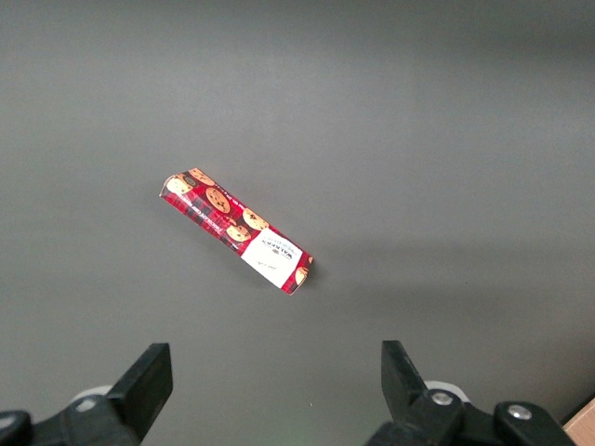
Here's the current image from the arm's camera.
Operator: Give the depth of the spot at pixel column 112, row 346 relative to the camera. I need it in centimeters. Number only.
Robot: 62
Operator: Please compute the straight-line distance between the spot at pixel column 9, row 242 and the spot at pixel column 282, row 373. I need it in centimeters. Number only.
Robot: 50
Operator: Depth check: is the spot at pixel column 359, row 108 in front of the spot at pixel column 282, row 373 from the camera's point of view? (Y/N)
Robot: Y.
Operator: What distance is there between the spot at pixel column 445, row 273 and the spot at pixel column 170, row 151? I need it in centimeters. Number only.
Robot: 48
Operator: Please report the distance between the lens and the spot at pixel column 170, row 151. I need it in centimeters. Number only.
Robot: 55
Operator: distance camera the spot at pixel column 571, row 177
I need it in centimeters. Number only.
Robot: 56
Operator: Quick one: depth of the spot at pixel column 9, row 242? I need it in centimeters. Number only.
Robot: 58
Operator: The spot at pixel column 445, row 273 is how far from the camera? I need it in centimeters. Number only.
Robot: 59
